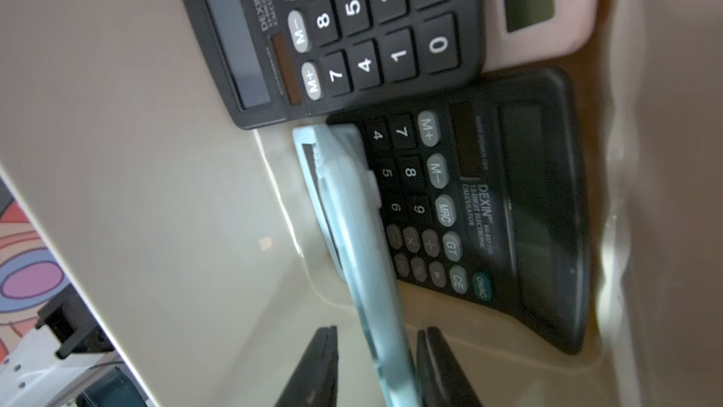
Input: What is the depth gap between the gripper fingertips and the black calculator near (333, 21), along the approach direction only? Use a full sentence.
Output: The black calculator near (333, 21) lies ahead of the gripper tips, along the gripper axis, by 2.9 in.
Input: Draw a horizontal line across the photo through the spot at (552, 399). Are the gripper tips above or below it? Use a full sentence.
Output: In the photo, the gripper tips are above the spot at (552, 399).
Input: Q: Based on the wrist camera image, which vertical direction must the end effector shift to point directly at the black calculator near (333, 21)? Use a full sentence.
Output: Per the wrist feed, pointing the jaws at the black calculator near (333, 21) needs a move up.
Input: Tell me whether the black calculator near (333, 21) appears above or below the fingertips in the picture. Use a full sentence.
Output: The black calculator near (333, 21) appears above the fingertips in the picture.
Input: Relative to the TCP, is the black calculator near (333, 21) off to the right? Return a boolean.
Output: False
